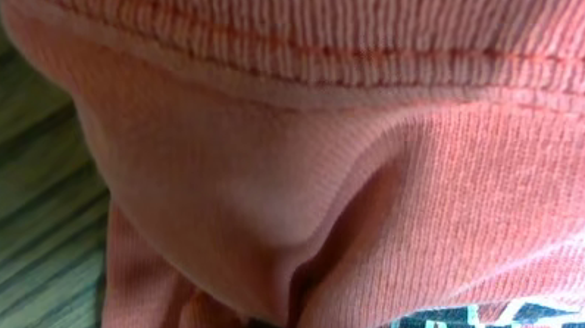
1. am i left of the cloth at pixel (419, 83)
yes
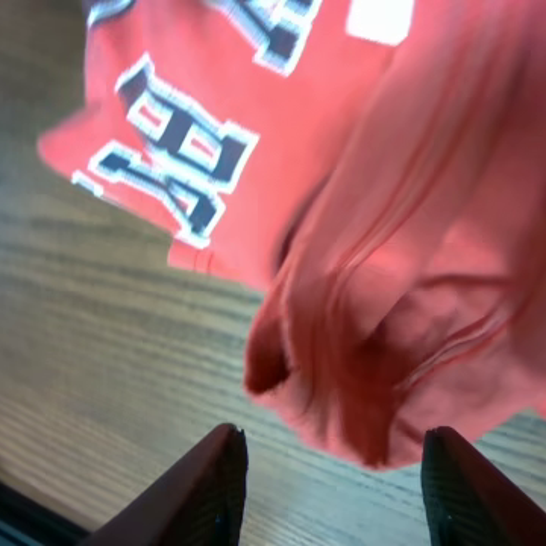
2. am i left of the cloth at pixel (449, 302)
yes
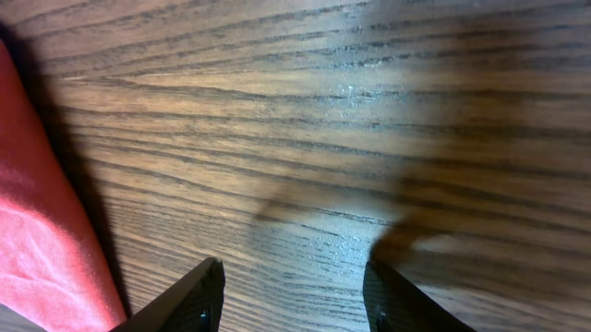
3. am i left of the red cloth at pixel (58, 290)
no
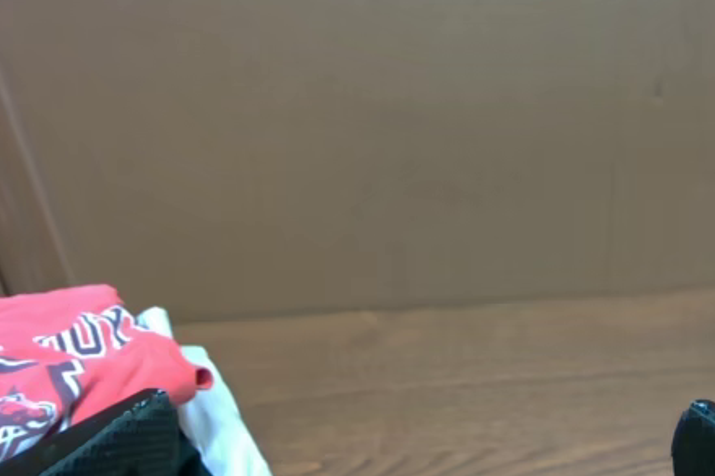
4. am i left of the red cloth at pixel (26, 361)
no
